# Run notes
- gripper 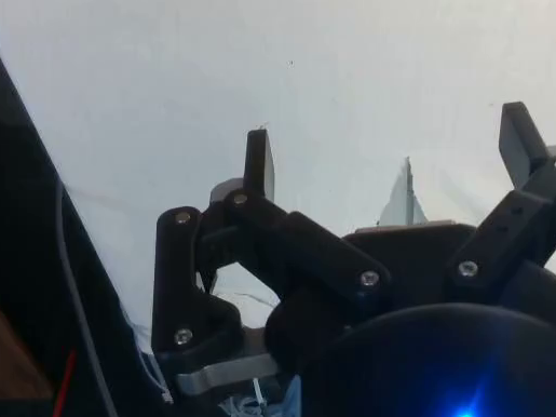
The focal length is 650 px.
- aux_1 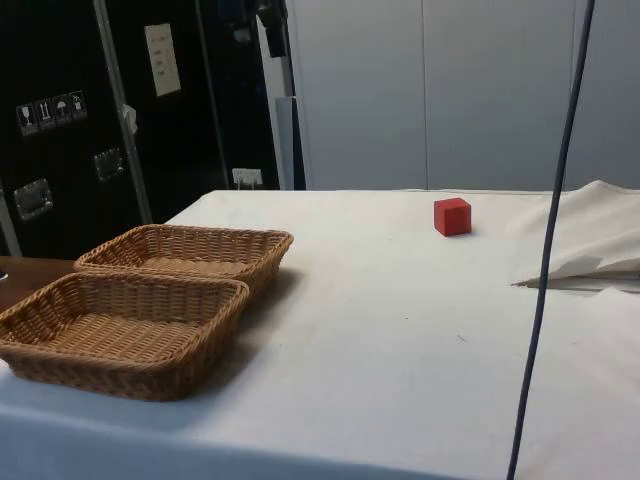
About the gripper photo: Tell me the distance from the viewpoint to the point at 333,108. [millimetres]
639mm

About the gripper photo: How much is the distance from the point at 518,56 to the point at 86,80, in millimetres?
398mm

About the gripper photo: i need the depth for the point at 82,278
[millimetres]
1255mm

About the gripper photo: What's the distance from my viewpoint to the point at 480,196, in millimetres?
713mm

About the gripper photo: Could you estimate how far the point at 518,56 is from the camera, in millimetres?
588mm

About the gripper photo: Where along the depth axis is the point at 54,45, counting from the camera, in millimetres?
607mm

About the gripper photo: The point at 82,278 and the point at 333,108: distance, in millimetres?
780mm

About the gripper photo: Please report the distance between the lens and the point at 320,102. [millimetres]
634mm

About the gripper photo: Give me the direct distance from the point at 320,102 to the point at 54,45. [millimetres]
247mm

